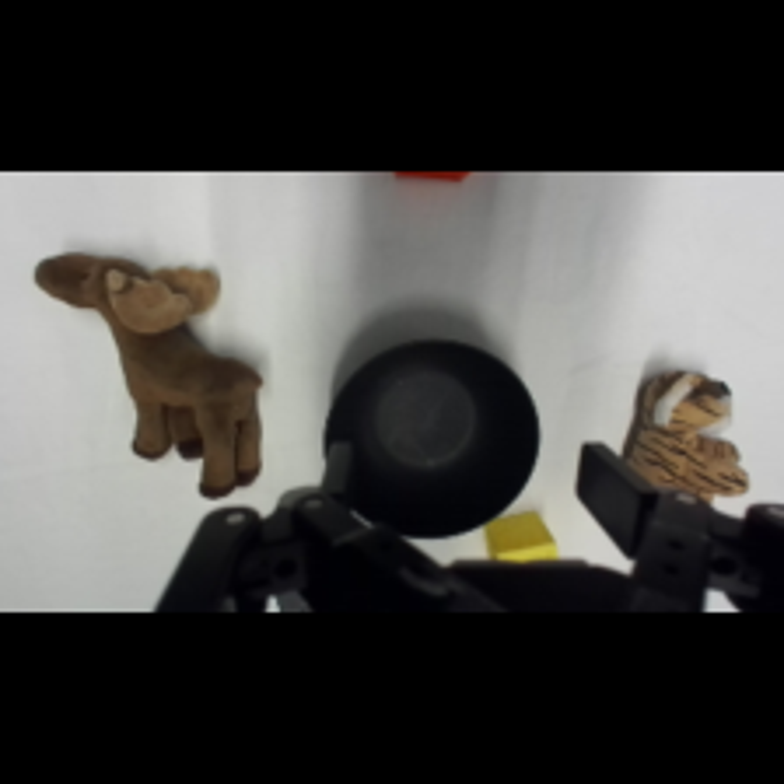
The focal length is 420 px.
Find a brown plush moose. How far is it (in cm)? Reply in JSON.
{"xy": [173, 365], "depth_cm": 33.5}
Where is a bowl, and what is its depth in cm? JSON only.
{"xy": [432, 435], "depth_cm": 40.4}
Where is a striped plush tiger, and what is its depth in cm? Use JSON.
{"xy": [687, 439], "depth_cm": 36.5}
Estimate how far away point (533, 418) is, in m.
0.337
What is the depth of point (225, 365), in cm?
34.4
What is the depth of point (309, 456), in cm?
41.5
